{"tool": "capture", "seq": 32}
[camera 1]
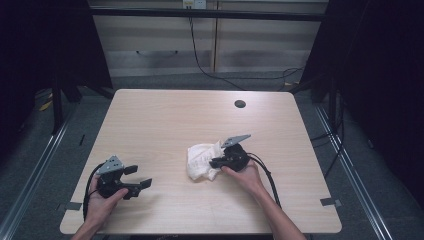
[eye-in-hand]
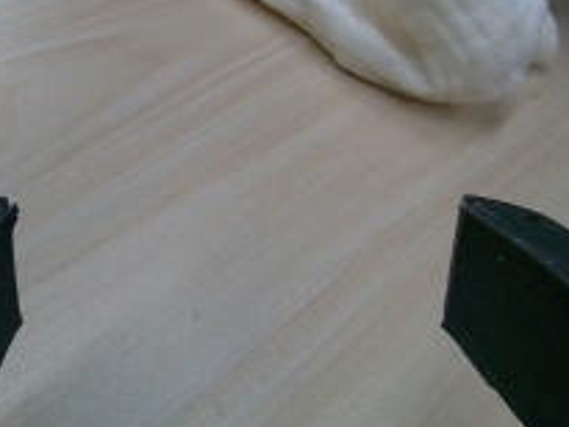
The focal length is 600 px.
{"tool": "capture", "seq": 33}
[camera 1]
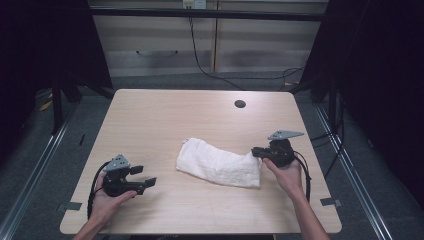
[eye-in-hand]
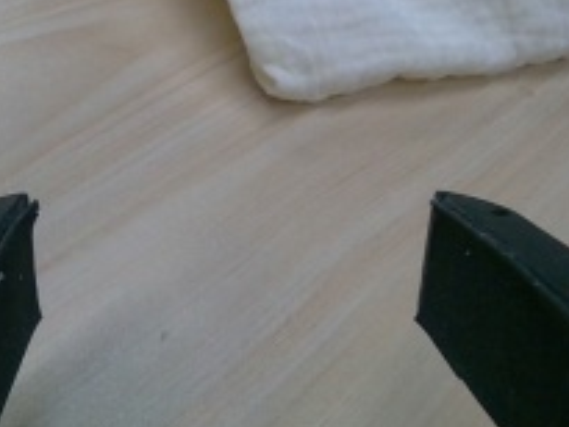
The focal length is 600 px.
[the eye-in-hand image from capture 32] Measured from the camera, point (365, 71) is 9 inches away.
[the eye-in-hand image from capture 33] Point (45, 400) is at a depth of 5 inches.
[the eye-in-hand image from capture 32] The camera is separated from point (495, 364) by 4 inches.
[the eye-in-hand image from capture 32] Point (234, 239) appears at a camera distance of 7 inches.
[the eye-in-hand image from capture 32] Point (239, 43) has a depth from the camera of 9 inches.
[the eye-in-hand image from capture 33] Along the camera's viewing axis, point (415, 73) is 9 inches out.
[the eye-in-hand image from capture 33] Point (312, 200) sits 7 inches from the camera.
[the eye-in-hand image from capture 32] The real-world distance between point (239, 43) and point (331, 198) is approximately 3 inches.
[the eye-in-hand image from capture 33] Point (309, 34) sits 8 inches from the camera.
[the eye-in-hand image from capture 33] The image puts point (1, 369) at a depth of 3 inches.
